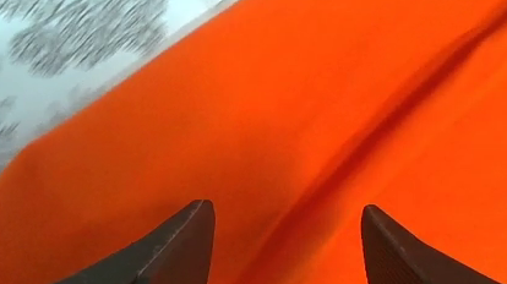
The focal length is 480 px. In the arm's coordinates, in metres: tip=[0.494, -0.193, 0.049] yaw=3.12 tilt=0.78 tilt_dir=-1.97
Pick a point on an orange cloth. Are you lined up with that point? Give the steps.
Orange cloth: pixel (467, 65)
Where the gripper would land, going straight down: (256, 190)
Error right in the picture ≈ 0.087 m
Error up in the picture ≈ 0.047 m
Picture right, in the arm's axes = (cos(yaw), sin(yaw)) = (cos(3.12), sin(3.12)) = (-1.000, 0.022)
Picture up, in the arm's axes = (-sin(yaw), cos(yaw)) = (-0.022, -1.000)
Move = error right × picture right + error up × picture up = 0.087 × (-1.000, 0.022) + 0.047 × (-0.022, -1.000) = (-0.088, -0.045) m
Goal = tip + move = (0.494, -0.193) + (-0.088, -0.045) = (0.406, -0.238) m
Distance to move = √((-0.088)² + (-0.045)²) = 0.099 m
Lined up (within 0.02 m)? 0.099 ≥ 0.02, so no
